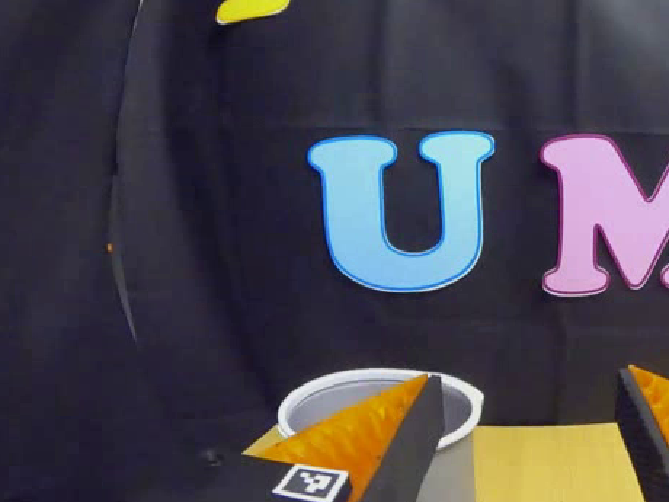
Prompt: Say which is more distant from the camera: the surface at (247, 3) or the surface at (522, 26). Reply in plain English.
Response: The surface at (247, 3), it's more distant.

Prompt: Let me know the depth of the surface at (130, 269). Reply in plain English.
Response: The surface at (130, 269) sits about 792 mm away.

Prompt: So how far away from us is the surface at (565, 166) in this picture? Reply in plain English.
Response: Its depth is about 495 mm.

